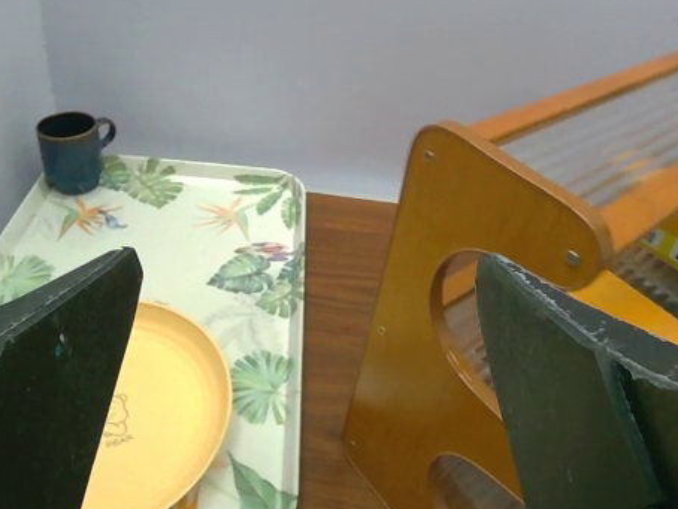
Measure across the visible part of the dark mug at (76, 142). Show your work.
Physical size ≈ 9.4 cm
Opposite edges: (76, 112), (76, 194)
Size in the image = 194 − 112 = 82 px
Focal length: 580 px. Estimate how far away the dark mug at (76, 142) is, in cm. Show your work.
Distance from the camera = focal length × physical size / size in the image = 580 × 9.4 / 82 = 66.5 cm
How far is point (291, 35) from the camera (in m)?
0.67
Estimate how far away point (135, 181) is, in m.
0.70
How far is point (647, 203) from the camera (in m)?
0.28
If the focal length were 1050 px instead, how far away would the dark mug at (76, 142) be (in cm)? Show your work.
Distance from the camera = focal length × physical size / size in the image = 1050 × 9.4 / 82 = 120.4 cm
